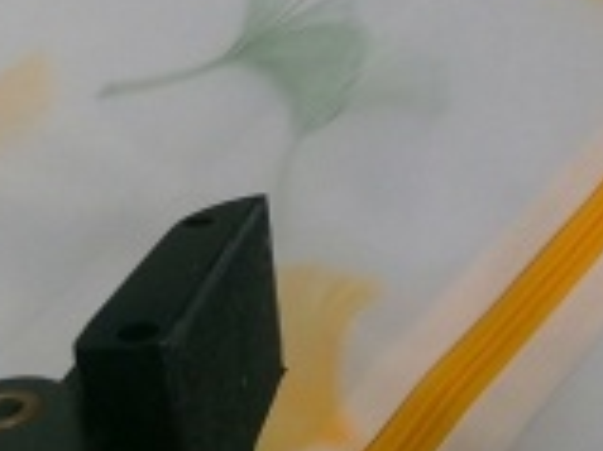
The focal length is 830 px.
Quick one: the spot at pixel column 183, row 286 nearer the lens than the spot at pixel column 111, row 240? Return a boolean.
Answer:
true
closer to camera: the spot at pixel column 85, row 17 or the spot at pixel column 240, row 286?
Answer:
the spot at pixel column 240, row 286
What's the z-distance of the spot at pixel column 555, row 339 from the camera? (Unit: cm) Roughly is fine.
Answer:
15 cm
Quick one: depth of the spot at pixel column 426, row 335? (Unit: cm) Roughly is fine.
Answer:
16 cm
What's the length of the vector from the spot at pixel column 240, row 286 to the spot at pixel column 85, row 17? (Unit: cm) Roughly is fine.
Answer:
15 cm
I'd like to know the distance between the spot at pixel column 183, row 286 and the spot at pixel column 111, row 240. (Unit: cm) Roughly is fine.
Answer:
10 cm
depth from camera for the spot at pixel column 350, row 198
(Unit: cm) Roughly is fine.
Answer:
18 cm
